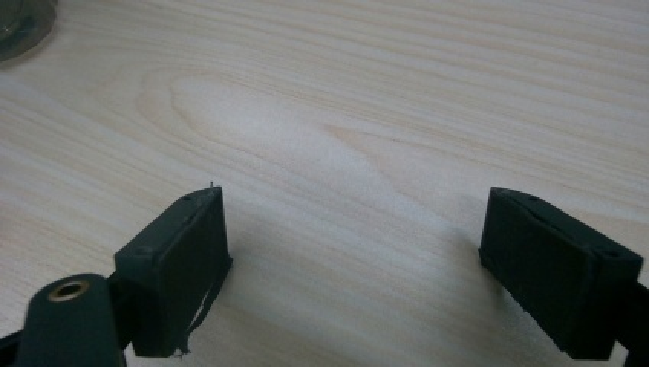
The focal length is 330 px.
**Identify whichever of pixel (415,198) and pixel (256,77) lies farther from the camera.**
pixel (256,77)

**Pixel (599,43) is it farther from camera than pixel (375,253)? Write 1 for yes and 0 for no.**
1

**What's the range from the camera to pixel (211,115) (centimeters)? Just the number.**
13.0

